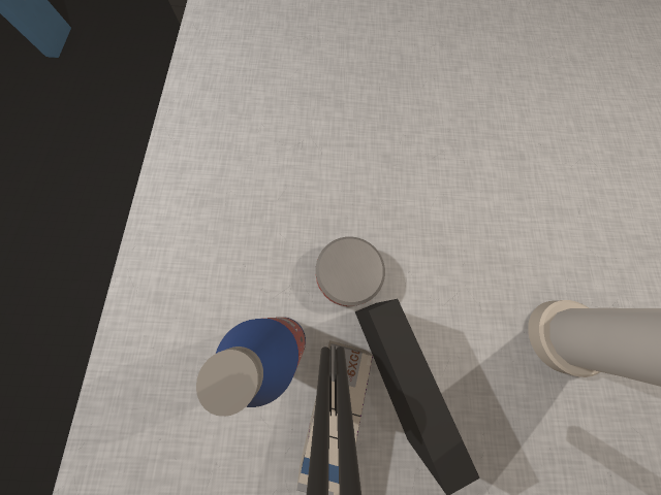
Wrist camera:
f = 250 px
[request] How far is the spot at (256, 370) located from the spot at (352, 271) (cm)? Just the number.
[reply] 18.6
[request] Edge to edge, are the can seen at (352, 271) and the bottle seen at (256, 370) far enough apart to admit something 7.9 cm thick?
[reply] no
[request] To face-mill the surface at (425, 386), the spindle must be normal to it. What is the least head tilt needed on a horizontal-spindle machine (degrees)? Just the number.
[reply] 90
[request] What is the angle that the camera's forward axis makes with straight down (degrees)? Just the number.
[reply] 15
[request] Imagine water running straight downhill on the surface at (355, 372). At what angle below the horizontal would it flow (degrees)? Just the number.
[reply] 0
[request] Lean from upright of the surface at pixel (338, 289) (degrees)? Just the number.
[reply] 90
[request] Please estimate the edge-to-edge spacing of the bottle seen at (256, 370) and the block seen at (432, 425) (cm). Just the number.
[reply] 6.8
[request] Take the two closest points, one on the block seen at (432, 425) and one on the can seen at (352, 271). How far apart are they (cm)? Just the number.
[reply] 0.6
